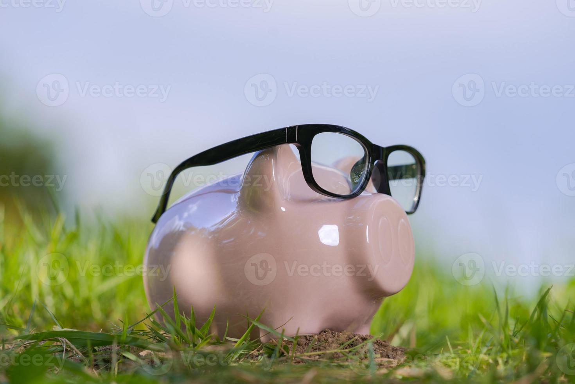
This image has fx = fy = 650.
From this vantage point, how far off is the eyeglass temple arm at x=221, y=158?
Answer:
43.6 cm
When you look at this photo, can you tell me which of the two, the spot at pixel x=309, y=237 or the spot at pixel x=53, y=264, is positioned farther away from the camera that took it?
Answer:
the spot at pixel x=53, y=264
Where along the depth axis is the black eyeglass frame at x=306, y=151, counting from the camera?
Answer:
40.7 cm
Looking at this photo, what's the depth of the spot at pixel x=222, y=258?
Answer:
40.7 cm
Work out how far the piggy bank at x=280, y=250 is from the camera's viewpoint.
Answer:
40.1 cm
Estimate the camera's range to the spot at pixel x=320, y=223.
Answer:
40.5 cm
